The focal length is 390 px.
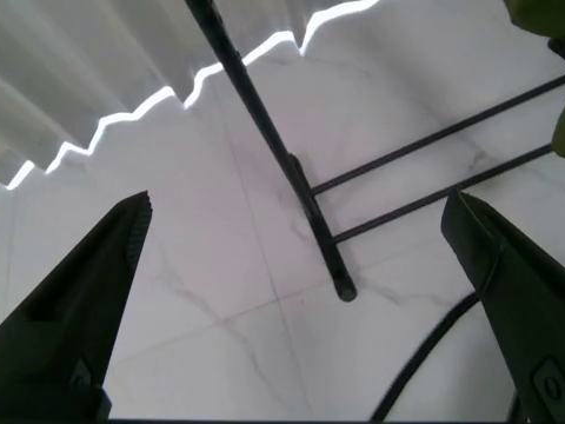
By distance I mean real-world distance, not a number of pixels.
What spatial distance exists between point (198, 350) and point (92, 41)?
0.902 metres

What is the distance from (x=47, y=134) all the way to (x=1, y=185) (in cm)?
28.3

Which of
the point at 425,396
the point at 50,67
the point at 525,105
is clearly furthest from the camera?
the point at 50,67

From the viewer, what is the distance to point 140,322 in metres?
0.962

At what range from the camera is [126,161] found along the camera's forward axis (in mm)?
1216

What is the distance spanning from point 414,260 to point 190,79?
87.9cm

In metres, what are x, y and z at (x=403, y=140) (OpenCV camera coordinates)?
(0.299, -0.178, 0.965)

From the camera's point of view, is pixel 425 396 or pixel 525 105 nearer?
pixel 425 396

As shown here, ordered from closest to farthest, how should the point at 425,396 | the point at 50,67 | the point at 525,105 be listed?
the point at 425,396 < the point at 525,105 < the point at 50,67

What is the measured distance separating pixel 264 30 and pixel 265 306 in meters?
0.860

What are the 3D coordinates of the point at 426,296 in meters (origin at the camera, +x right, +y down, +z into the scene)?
(0.296, 0.174, 0.799)

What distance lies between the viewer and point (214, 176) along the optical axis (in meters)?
1.090

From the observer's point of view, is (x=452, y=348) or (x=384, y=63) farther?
(x=384, y=63)

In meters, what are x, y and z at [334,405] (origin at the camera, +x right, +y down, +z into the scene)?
(0.102, 0.381, 0.752)

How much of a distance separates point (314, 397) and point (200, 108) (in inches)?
35.53

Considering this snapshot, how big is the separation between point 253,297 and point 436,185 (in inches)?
19.58

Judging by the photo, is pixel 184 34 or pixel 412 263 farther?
pixel 184 34

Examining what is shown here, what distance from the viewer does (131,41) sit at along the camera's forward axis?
107.4cm

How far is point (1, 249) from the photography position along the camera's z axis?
121.6cm

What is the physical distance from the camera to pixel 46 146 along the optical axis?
123.6 cm

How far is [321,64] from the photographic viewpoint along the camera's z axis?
1157 mm

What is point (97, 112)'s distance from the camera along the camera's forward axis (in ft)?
4.128

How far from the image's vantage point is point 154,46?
43.15 inches
